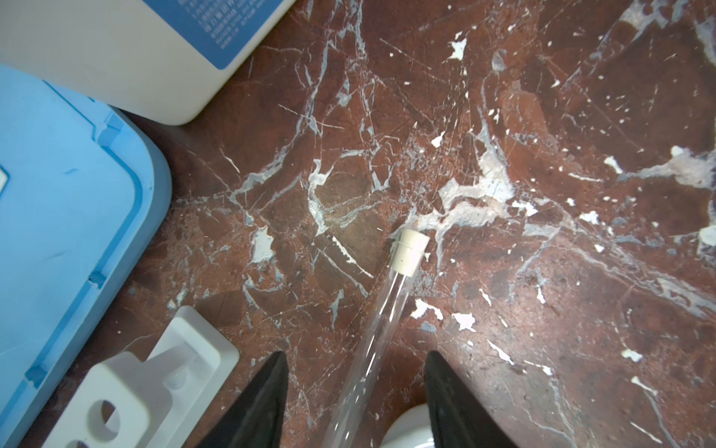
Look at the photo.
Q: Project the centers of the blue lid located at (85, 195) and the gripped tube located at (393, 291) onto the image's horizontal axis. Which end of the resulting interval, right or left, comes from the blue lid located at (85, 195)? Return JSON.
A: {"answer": "left"}
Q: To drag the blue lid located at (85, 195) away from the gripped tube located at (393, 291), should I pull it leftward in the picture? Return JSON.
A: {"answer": "yes"}
